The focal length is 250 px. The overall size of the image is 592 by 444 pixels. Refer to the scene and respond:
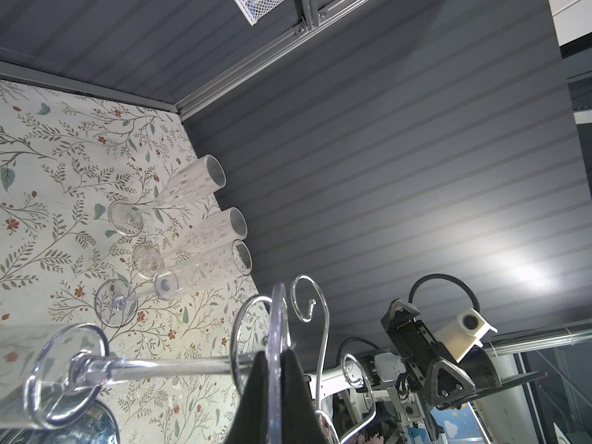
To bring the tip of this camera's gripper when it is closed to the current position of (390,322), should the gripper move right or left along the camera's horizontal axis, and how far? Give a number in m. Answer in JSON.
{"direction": "right", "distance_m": 0.175}

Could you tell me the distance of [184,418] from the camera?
0.425 m

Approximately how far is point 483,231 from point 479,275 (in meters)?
0.129

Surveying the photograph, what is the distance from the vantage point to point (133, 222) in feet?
1.477

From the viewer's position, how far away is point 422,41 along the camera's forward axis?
667 millimetres

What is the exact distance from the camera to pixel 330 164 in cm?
77.0

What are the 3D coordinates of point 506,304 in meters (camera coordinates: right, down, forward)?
(0.623, 0.230, 0.806)

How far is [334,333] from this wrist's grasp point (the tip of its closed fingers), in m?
0.899

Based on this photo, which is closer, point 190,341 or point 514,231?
point 190,341

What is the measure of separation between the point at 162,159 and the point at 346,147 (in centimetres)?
51.1

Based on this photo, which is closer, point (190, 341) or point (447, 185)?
point (190, 341)

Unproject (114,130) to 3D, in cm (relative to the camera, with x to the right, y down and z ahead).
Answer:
(-37.6, -17.6, 47.8)

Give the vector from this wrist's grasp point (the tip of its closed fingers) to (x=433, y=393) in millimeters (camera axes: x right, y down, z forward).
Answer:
(203, 178, 283)

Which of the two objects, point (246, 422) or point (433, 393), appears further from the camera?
point (433, 393)

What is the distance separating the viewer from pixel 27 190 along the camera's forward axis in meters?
0.307

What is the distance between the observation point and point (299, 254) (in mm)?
858

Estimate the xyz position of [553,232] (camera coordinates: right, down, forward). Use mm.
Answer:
(685, 25, 738)

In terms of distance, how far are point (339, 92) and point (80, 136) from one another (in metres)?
0.625

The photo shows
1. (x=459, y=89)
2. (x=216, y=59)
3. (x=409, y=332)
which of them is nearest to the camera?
(x=409, y=332)

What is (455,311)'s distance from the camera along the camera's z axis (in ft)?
2.738

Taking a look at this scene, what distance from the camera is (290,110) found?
74.9 centimetres

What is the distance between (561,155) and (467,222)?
24.8 cm

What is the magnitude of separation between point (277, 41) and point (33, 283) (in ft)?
2.388

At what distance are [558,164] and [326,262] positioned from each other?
63.9 centimetres

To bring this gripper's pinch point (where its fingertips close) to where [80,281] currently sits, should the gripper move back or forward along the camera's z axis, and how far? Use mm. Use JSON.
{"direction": "forward", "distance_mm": 242}

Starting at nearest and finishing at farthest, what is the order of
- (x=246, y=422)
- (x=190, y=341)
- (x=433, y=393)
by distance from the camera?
(x=246, y=422) < (x=433, y=393) < (x=190, y=341)

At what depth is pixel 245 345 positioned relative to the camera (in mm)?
673
